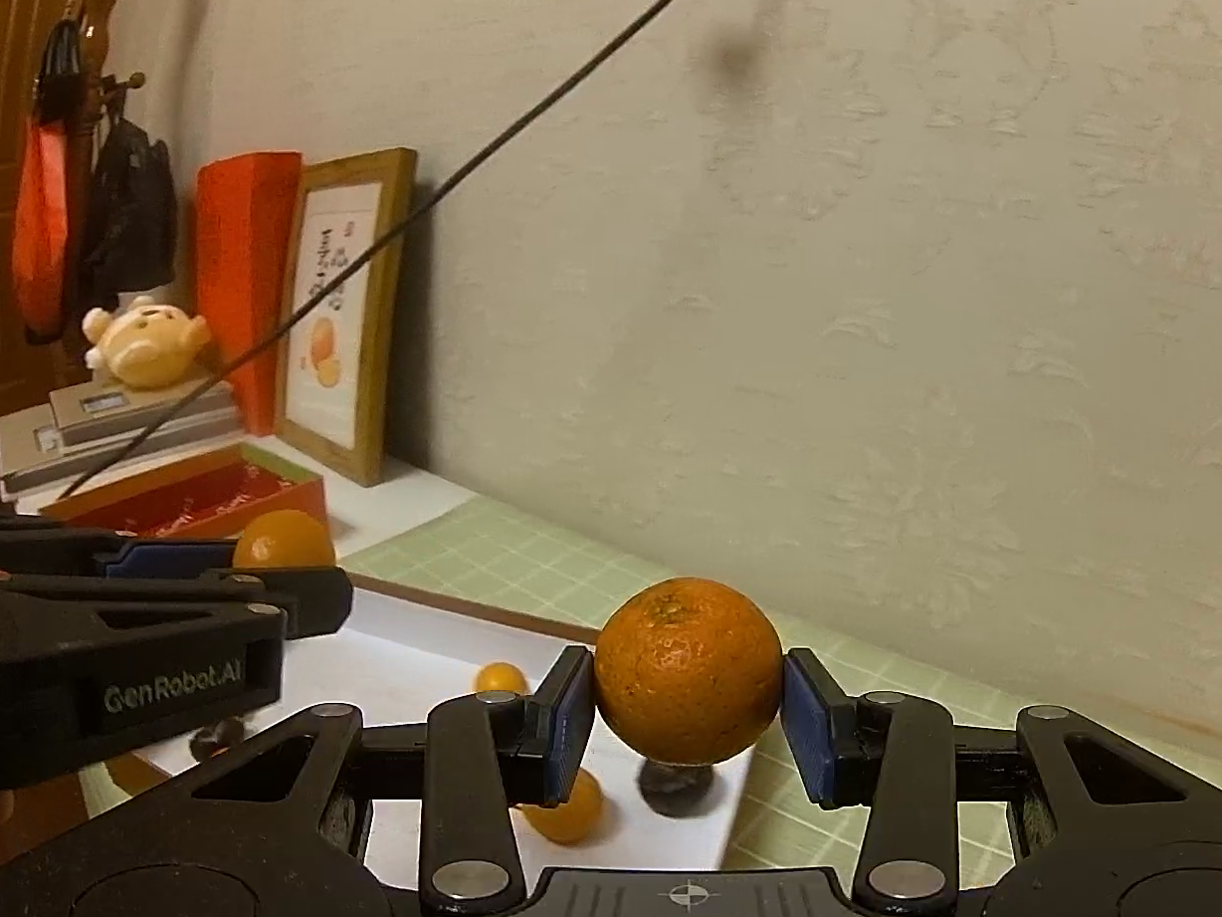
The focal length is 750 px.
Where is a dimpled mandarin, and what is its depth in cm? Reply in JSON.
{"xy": [687, 658], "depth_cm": 13.0}
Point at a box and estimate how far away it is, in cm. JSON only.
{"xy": [205, 496], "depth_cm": 63.6}
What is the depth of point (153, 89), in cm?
121.8
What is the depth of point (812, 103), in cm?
45.3
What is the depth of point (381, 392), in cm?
71.1
